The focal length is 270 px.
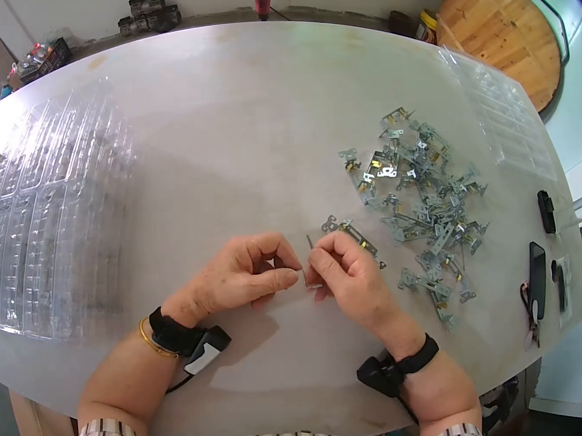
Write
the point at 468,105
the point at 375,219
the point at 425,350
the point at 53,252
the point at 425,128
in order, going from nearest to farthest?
the point at 53,252
the point at 425,350
the point at 375,219
the point at 425,128
the point at 468,105

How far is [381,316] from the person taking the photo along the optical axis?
10.58 inches

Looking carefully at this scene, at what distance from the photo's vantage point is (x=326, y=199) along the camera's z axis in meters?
0.405

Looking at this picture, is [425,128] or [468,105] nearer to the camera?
[425,128]

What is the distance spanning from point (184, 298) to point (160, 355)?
0.080 metres

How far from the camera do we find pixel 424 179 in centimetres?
42.9

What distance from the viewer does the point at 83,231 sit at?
240 mm

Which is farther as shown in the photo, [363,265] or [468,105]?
[468,105]

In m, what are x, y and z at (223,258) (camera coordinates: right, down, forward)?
(-0.073, 0.044, 0.280)

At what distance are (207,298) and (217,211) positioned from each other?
0.152m

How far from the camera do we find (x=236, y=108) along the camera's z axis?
1.511 ft

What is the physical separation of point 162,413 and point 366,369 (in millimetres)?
295

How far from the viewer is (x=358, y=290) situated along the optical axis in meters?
0.273

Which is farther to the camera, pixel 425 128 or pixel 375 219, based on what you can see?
pixel 425 128

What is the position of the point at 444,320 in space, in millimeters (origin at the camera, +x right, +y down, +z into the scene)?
(259, 159, 360)

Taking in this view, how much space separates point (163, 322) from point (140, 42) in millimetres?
722

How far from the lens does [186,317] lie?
0.269 m

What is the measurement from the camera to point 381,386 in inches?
11.11

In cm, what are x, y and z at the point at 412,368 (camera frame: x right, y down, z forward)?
(16.1, 18.3, 27.0)

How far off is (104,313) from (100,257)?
0.237 ft

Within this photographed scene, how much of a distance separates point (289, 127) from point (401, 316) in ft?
1.137

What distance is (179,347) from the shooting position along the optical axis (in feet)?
0.896

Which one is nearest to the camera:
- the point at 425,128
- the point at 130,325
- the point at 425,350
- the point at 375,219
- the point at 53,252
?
the point at 53,252
